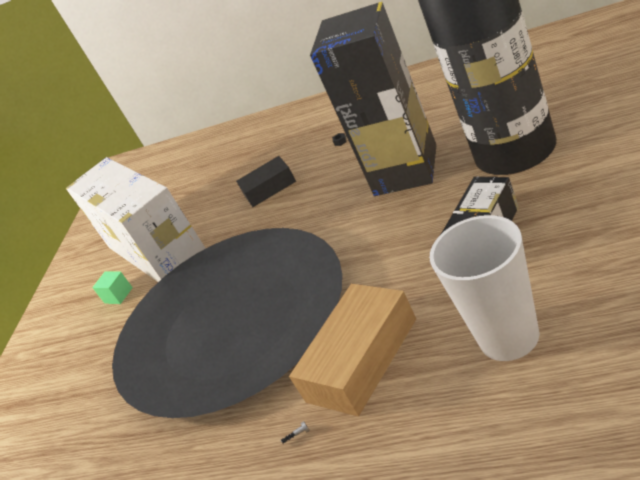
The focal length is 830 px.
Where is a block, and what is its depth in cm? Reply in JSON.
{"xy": [354, 348], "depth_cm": 69.2}
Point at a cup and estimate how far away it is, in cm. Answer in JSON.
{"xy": [491, 293], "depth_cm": 60.9}
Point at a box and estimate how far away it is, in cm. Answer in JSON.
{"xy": [375, 99], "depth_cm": 82.8}
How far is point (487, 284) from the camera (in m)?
0.60
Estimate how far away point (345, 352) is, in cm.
69.3
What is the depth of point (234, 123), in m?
1.19
